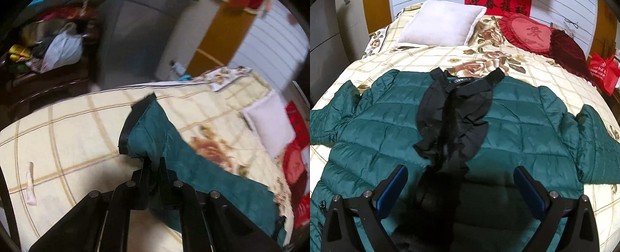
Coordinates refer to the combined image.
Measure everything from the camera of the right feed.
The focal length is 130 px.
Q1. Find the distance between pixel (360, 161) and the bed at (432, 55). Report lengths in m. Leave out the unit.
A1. 0.441

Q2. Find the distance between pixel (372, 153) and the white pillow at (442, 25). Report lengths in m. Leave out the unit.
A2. 0.628

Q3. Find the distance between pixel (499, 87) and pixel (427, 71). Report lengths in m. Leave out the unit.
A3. 0.221

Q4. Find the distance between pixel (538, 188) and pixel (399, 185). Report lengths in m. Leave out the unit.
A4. 0.104

